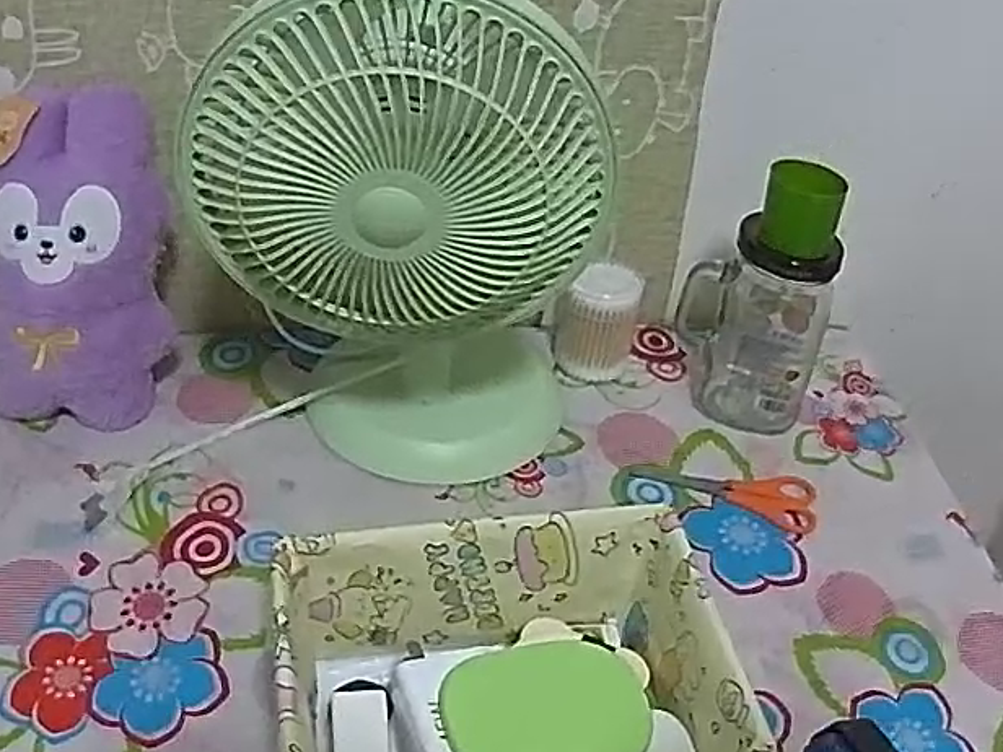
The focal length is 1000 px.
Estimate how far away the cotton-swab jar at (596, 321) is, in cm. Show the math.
Actual size ≈ 9.0 cm
Opposite edges: (579, 381), (613, 262)
Size in pixels = √((613 - 579)² + (381 - 262)²) = 124 px
Depth = focal length · actual size / size in pixels = 1000 · 9.0 / 124 = 72.6 cm
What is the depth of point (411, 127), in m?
0.430
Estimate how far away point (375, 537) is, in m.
0.463
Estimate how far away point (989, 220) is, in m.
0.736
